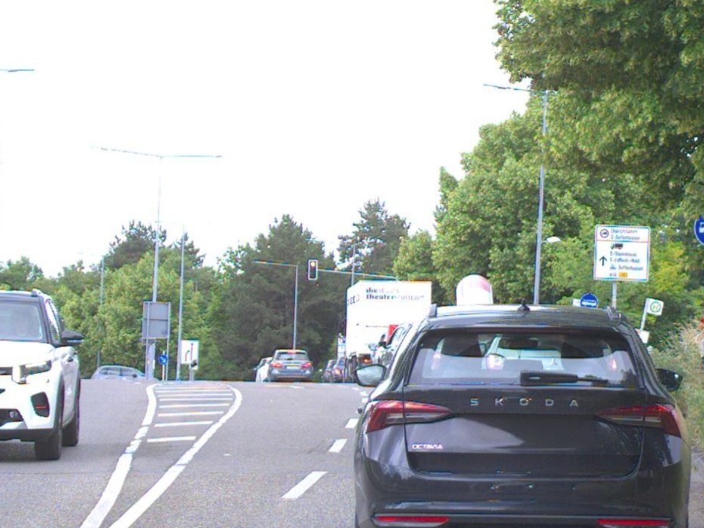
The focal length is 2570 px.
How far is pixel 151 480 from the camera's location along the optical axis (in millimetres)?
21174

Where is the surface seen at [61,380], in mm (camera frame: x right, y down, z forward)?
(-2714, 1087, 24083)

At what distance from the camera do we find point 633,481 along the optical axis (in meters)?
12.2

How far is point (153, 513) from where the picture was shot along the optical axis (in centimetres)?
1783

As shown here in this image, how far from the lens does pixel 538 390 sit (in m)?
12.3

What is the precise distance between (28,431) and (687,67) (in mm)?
7414

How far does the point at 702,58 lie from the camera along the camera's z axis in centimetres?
2517

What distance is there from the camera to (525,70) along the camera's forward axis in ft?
94.1

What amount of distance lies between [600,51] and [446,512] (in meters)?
13.2

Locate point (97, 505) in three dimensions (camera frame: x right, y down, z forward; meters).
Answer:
(-1.82, 1.72, 18.42)

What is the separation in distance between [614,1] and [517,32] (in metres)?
0.96

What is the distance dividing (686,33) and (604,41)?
808 mm

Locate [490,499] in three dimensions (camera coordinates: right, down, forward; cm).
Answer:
(66, 111, 1216)

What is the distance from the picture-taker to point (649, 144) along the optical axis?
130ft

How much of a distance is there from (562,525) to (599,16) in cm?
1273

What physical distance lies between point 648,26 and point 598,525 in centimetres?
1273

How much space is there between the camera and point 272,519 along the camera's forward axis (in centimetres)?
1737

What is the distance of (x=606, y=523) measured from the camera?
480 inches
